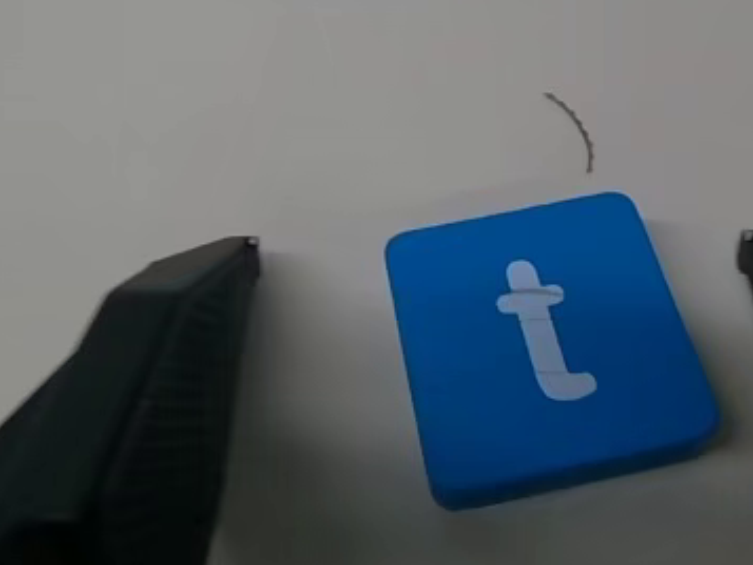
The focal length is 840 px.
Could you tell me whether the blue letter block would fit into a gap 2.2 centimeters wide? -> Nope
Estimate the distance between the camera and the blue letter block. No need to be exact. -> 10 centimeters
